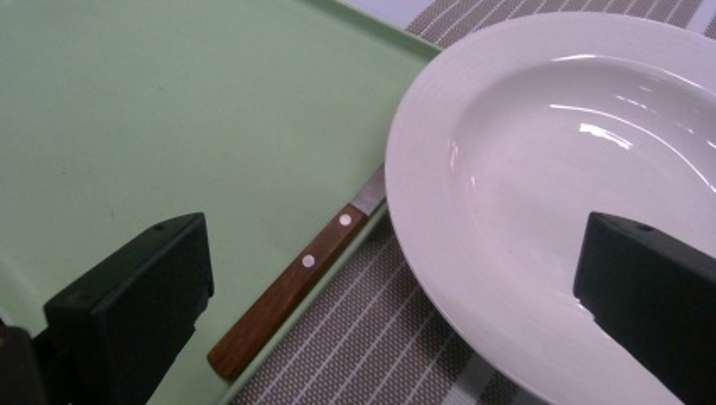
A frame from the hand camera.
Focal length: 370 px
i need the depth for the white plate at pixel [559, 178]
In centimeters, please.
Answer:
Approximately 19.7 centimeters.
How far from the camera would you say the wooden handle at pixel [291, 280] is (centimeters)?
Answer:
Somewhere near 17.5 centimeters.
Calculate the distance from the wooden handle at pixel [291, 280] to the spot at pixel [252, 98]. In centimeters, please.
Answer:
Estimated: 13.0 centimeters.
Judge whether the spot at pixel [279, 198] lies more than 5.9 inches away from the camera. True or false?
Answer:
true
